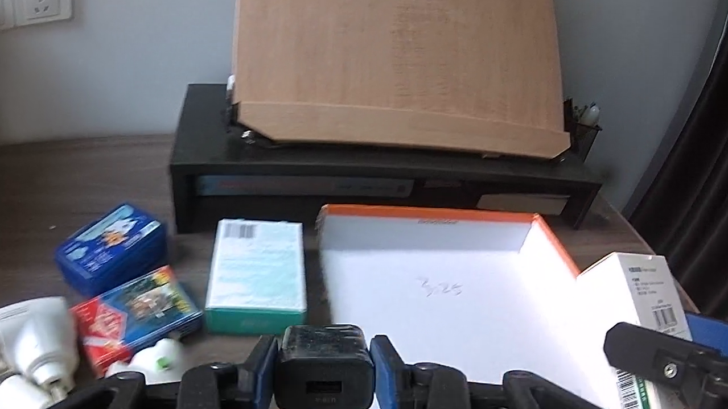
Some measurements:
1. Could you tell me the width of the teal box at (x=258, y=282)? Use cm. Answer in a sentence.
To grasp the teal box at (x=258, y=282), the gripper must open about 7.1 cm.
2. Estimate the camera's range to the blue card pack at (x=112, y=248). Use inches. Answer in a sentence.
The depth of the blue card pack at (x=112, y=248) is 12.1 in.
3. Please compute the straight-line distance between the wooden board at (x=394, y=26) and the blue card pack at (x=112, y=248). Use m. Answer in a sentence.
distance from the wooden board at (x=394, y=26) to the blue card pack at (x=112, y=248) is roughly 0.331 m
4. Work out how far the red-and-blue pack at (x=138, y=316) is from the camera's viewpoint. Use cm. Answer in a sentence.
From the lens, the red-and-blue pack at (x=138, y=316) is about 27.9 cm away.
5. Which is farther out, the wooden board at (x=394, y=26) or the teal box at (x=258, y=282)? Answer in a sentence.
Of the wooden board at (x=394, y=26) and the teal box at (x=258, y=282), the more distant from the viewpoint is the wooden board.
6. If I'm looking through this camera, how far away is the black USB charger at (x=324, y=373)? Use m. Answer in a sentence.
In this image, the depth of the black USB charger at (x=324, y=373) is roughly 0.133 m.
